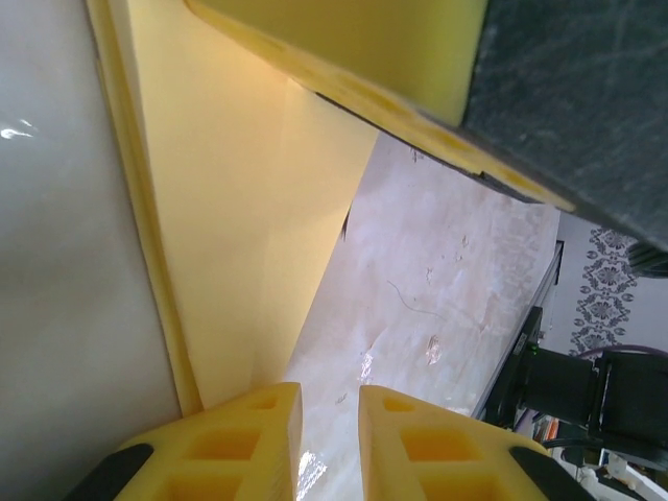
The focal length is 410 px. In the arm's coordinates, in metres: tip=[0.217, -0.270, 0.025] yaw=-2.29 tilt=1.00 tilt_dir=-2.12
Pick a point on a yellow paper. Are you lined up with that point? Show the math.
Yellow paper: at (254, 166)
Spot straight below the gripper: (283, 383)
Gap right in the picture ~ -0.006 m
Gap up in the picture ~ 0.052 m
Picture right, in the arm's axes = (cos(yaw), sin(yaw)) = (cos(-2.29), sin(-2.29)) = (-0.659, -0.752)
Picture up, in the arm's axes = (-sin(yaw), cos(yaw)) = (0.752, -0.659)
Move = gap right * picture right + gap up * picture up = -0.006 * (-0.659, -0.752) + 0.052 * (0.752, -0.659) = (0.043, -0.030) m
New position = tip + move = (0.217, -0.270) + (0.043, -0.030) = (0.260, -0.300) m
Distance to move = sqrt(0.043**2 + (-0.030)**2) = 0.052 m
Lined up (within 0.02 m)? 0.052 >= 0.02, so no
